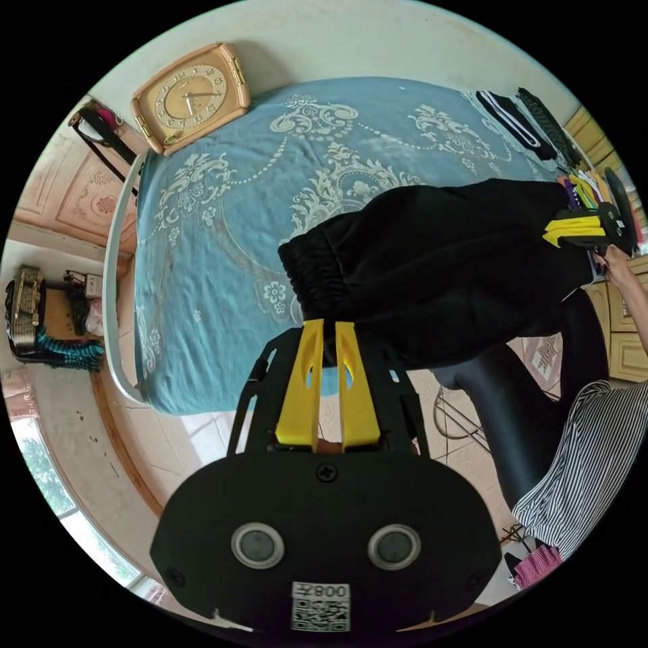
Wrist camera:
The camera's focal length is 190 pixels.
| point x=248, y=316 z-depth (cm) | 40.1 |
| point x=163, y=408 z-depth (cm) | 42.8 |
| camera depth of point x=250, y=243 (cm) | 40.5 |
| farther target (point x=254, y=317, point x=460, y=458) | point x=460, y=458 |
| depth of point x=215, y=418 (cm) | 120.1 |
| camera depth of point x=252, y=166 (cm) | 40.8 |
